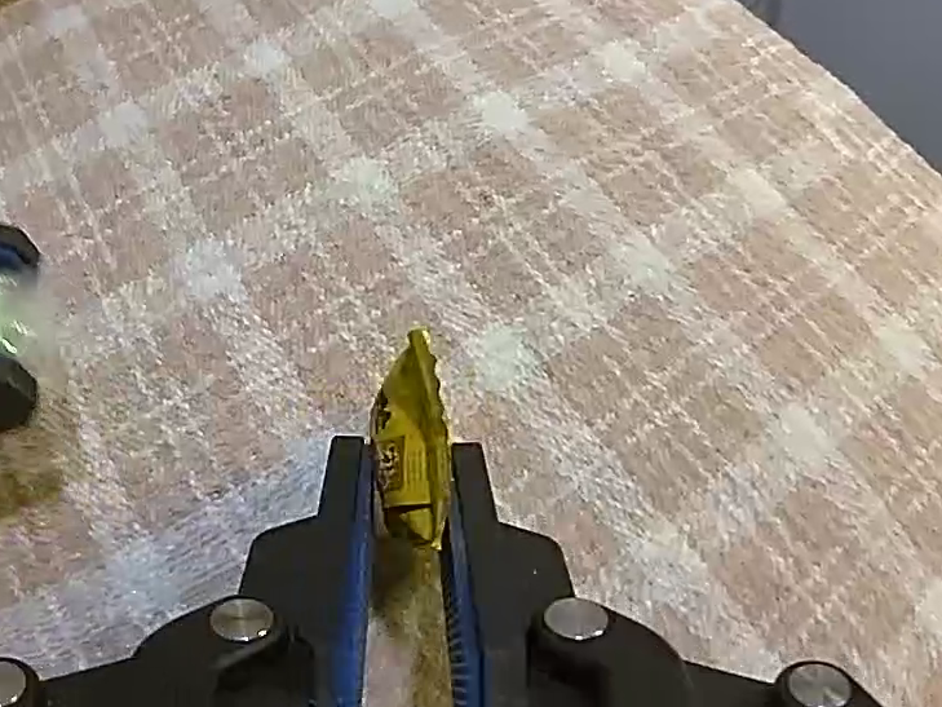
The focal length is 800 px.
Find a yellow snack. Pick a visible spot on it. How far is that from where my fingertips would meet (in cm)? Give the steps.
Where the fingertips would meet: at (399, 478), depth: about 12.9 cm
Yellow snack: at (414, 471), depth: about 11.5 cm
Ahead = object depth - fingertip depth = 11.5 - 12.9 = -1.4 cm
Right of the fingertips: about 0.2 cm
Down from the fingertips: about -0.5 cm
Total distance = sqrt(ahead^2 + right^2 + down^2) = sqrt((-1.4)^2 + 0.2^2 + (-0.5)^2) = 1.5 cm
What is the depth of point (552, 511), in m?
0.13
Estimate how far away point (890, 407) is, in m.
0.14
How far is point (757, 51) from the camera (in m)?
0.20
